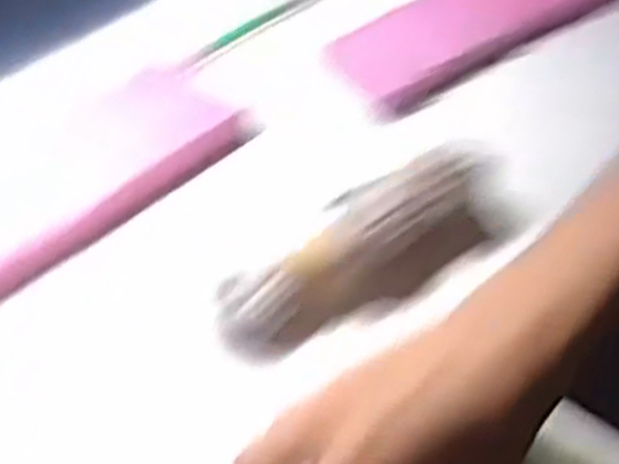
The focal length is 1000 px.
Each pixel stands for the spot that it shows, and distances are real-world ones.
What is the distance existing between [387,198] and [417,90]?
138 mm

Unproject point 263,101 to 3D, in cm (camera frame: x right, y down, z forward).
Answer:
(-3.1, -8.7, 66.6)

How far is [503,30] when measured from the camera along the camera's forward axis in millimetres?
654

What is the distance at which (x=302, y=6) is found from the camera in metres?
0.685

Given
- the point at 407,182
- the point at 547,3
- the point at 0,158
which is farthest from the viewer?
the point at 547,3

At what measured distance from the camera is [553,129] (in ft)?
2.467

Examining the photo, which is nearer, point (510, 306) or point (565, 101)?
point (510, 306)

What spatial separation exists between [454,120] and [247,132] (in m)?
0.210

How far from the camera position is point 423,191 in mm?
502

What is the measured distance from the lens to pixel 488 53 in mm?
642

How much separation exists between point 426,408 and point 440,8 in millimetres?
381

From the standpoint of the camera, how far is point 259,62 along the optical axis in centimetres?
66.1

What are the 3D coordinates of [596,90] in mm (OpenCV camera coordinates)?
(206, -102, 739)

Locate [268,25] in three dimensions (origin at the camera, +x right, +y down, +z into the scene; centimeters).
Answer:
(-2.8, -13.7, 66.4)

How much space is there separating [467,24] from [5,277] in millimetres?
340

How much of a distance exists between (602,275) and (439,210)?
0.155 metres

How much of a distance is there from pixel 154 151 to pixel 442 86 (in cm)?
18.3

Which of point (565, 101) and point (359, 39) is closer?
point (359, 39)

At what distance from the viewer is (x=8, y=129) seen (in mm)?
614

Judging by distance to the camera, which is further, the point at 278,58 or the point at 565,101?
the point at 565,101

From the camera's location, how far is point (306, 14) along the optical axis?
68.3 centimetres

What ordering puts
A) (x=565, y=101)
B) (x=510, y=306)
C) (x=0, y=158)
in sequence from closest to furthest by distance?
(x=510, y=306)
(x=0, y=158)
(x=565, y=101)

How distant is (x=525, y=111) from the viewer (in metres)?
0.739
